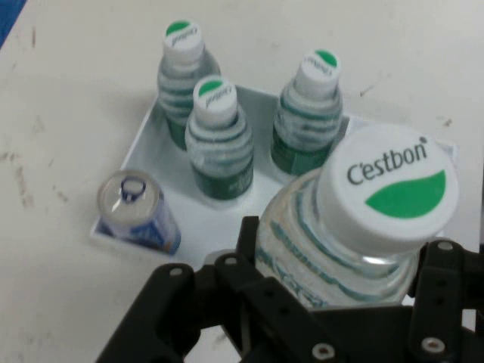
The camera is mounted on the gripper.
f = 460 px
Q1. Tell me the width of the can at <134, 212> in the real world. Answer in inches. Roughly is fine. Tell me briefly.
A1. Approximately 2 inches.

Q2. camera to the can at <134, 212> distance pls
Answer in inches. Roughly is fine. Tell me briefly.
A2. Depth: 14 inches.

